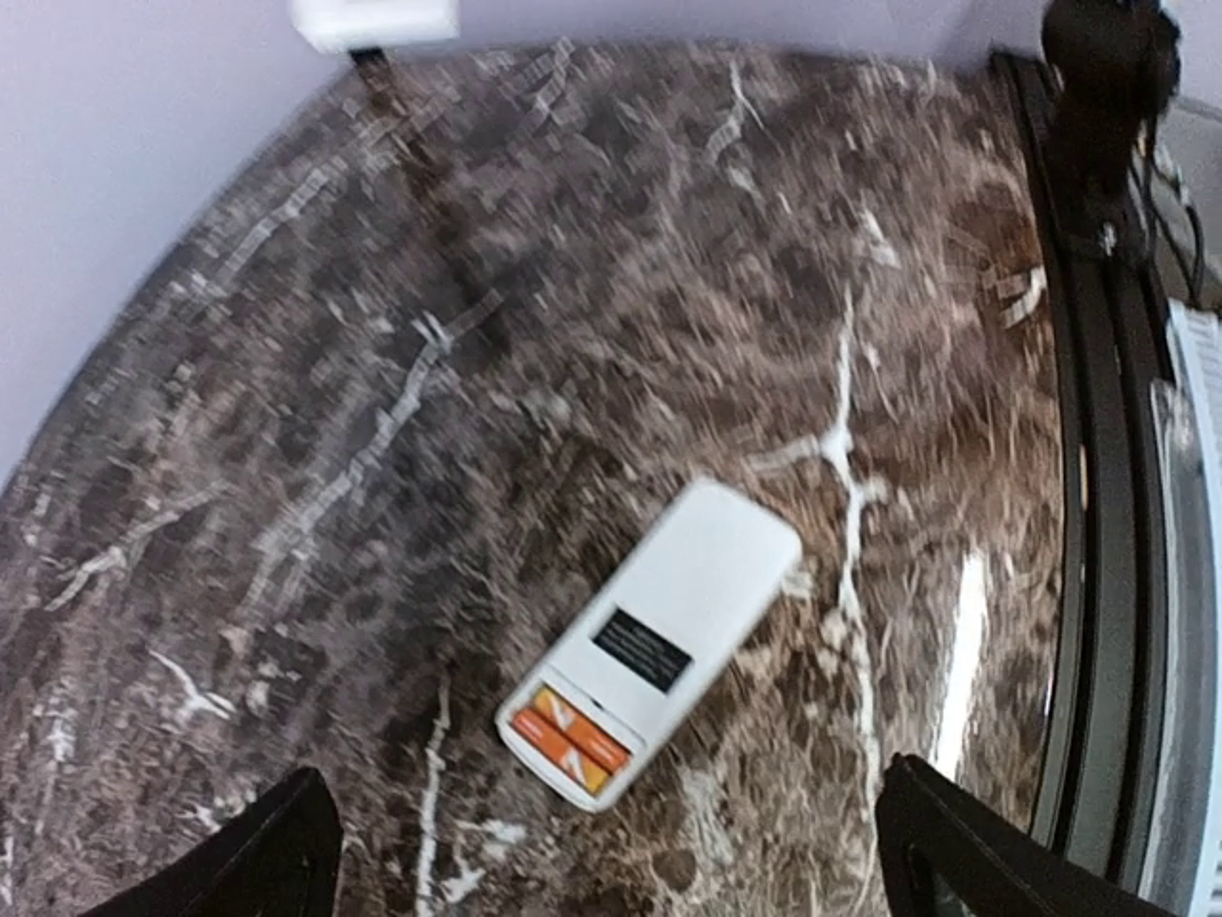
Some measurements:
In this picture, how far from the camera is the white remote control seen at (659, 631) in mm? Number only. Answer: 236
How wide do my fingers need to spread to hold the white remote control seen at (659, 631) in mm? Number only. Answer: 55
